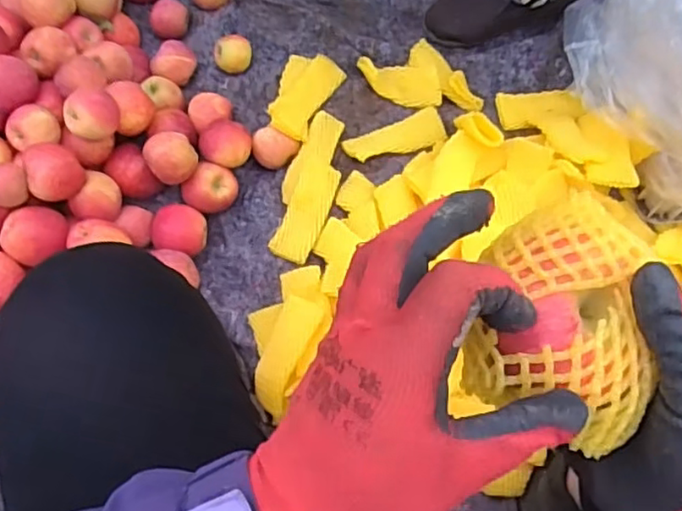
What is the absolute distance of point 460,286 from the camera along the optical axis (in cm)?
24.9

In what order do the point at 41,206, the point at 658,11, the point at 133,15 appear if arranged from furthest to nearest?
the point at 133,15, the point at 41,206, the point at 658,11

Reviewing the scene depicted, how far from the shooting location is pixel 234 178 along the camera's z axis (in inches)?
38.59

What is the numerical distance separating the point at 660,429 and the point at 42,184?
817 mm

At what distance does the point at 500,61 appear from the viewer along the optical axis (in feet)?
3.512

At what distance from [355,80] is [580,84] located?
35.1cm

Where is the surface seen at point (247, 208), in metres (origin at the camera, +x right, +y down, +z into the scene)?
(-0.150, -0.075, 1.006)

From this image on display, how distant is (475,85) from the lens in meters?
1.060

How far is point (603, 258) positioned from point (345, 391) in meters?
0.132

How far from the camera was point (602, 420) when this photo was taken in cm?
28.2

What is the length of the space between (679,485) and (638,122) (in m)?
0.714

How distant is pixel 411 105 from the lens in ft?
3.386

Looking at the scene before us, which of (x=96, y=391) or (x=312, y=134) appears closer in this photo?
(x=96, y=391)

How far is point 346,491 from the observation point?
248mm

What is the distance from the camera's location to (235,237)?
997 millimetres

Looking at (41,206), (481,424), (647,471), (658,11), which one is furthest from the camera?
(41,206)

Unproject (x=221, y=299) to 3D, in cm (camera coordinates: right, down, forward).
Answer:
(-17.7, 6.6, 93.0)

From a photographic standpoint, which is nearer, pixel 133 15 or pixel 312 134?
pixel 312 134

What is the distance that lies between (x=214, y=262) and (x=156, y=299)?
1.653ft

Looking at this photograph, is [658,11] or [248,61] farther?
[248,61]

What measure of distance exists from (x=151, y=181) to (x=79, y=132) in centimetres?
14.6

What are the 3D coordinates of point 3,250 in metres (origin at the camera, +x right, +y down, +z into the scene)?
(-0.468, -0.006, 0.873)

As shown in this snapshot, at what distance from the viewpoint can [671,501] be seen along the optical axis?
280mm
